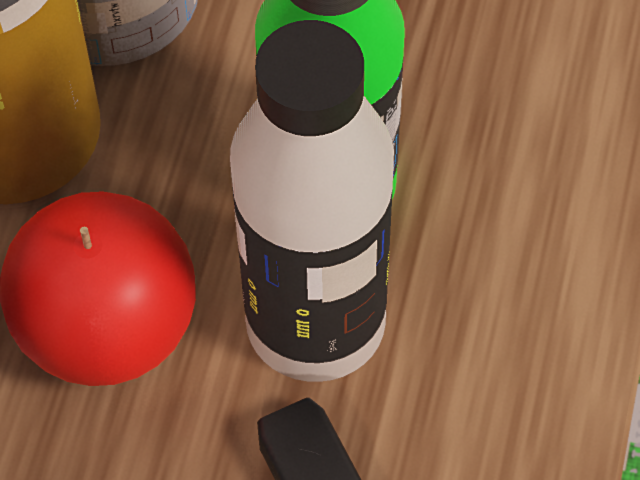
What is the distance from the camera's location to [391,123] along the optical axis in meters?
0.621

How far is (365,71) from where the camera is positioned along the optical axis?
58.2cm

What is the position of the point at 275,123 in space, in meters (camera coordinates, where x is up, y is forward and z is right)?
(0.032, 0.518, -0.012)

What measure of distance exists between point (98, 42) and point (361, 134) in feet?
0.592

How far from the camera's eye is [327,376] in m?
0.636

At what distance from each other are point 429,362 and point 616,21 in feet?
0.524

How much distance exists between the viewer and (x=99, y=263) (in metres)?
0.594

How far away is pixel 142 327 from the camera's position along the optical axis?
59.8 cm

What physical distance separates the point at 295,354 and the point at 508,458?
0.079m

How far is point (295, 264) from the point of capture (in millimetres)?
565

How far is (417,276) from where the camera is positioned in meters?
0.658

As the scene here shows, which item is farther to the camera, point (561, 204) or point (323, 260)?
point (561, 204)

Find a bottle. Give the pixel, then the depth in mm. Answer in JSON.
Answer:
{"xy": [313, 205], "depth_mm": 538}

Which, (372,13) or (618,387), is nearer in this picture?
(372,13)

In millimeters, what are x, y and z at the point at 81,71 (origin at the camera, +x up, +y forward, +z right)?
(57, 637, -81)

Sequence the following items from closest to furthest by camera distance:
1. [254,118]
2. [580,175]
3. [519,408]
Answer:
1. [254,118]
2. [519,408]
3. [580,175]

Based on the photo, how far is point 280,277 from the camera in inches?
22.67

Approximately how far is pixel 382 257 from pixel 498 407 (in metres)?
0.080
